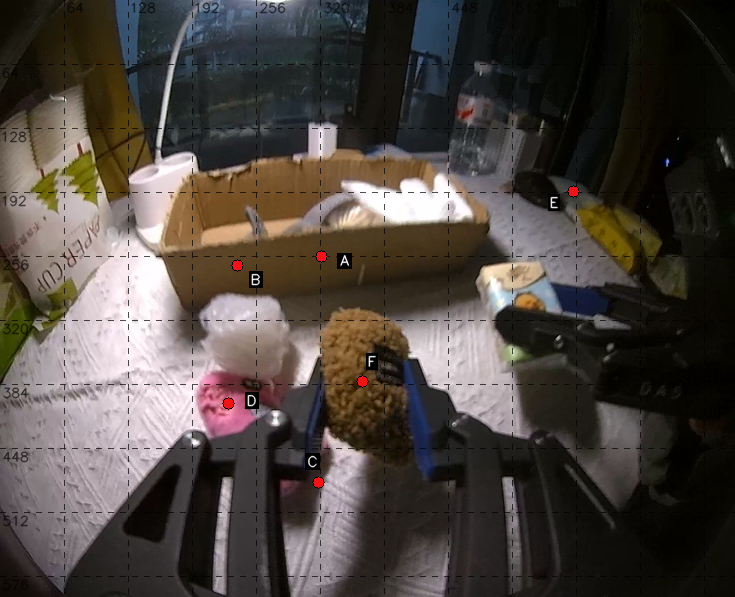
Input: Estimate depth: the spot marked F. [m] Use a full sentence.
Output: The camera sees the spot marked F at a depth of 0.096 meters.
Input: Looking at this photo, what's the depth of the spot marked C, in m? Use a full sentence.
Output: The spot marked C is at a depth of 0.127 meters.
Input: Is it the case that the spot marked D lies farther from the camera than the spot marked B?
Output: Nope
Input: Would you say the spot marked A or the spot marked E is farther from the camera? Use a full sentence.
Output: Of the spot marked A and the spot marked E, the one sitting further away is the spot marked E.
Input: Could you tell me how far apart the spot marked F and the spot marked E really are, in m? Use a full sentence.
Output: The straight-line distance between the spot marked F and the spot marked E is 0.599 meters.
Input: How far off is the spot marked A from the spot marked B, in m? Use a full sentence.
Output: The distance of the spot marked B from the spot marked A is about 0.057 meters.
